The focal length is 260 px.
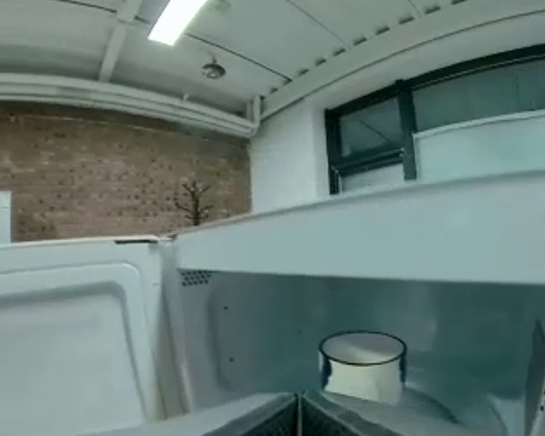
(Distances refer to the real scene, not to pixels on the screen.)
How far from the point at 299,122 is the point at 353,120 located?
2.072 ft

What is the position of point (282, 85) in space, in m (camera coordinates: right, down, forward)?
(0.095, -1.631, 3.157)

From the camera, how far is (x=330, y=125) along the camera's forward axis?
314.8 centimetres

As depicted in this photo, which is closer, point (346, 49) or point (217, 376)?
point (217, 376)

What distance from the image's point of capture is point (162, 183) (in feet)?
9.62

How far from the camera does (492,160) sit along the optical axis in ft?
6.02

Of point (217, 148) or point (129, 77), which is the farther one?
point (217, 148)

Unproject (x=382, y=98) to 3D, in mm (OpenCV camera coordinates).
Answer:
(1155, -1333, 2643)

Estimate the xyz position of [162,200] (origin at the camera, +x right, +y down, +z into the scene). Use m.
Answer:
(-1.240, -0.215, 2.915)

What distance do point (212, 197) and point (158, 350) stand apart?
3168mm

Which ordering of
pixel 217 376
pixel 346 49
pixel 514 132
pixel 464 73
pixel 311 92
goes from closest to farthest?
pixel 217 376 → pixel 514 132 → pixel 464 73 → pixel 346 49 → pixel 311 92

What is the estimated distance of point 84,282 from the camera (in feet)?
0.72

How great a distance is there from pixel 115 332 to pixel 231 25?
2634 mm

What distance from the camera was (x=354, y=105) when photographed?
2.90 m

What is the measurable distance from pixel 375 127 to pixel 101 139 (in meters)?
2.91

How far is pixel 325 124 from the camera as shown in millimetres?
3135

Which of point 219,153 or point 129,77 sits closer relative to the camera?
point 129,77

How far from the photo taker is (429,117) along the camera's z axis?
2310mm

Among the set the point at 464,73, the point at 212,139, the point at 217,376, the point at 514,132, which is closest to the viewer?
the point at 217,376

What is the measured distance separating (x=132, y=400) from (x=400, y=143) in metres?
2.79

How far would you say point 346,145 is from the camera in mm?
3045

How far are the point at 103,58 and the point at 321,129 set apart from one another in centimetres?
245.6

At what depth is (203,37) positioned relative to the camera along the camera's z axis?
2.25 m
